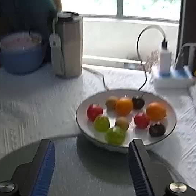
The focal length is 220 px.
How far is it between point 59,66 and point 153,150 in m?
0.303

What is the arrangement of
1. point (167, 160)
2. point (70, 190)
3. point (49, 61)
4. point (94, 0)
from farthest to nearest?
point (94, 0) > point (49, 61) > point (167, 160) > point (70, 190)

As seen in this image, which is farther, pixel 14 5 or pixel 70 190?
pixel 14 5

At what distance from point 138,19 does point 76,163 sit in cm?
182.2

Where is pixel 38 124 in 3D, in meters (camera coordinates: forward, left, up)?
(0.418, 0.114, -0.051)

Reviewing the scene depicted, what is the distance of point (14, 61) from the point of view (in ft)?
1.759

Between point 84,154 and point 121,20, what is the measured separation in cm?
178.0

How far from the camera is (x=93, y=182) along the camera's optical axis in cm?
30.3

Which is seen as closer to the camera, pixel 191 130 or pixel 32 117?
pixel 191 130

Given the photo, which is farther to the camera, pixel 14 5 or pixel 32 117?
pixel 14 5

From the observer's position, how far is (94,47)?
2086 mm

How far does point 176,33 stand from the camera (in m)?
1.802

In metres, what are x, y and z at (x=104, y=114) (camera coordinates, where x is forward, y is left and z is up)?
(0.429, -0.013, -0.031)

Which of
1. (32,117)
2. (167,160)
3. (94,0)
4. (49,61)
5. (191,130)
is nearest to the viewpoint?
(167,160)

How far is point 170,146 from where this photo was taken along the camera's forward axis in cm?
35.8

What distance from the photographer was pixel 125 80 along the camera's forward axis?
0.554 metres

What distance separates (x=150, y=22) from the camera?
186.6 centimetres

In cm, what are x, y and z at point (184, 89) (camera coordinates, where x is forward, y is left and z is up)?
(50.4, -20.5, 1.8)

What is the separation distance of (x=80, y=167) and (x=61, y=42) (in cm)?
29.7

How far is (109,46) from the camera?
2.054 m

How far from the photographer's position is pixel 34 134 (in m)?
0.393

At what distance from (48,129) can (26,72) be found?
23.9 cm

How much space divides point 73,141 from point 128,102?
125 millimetres
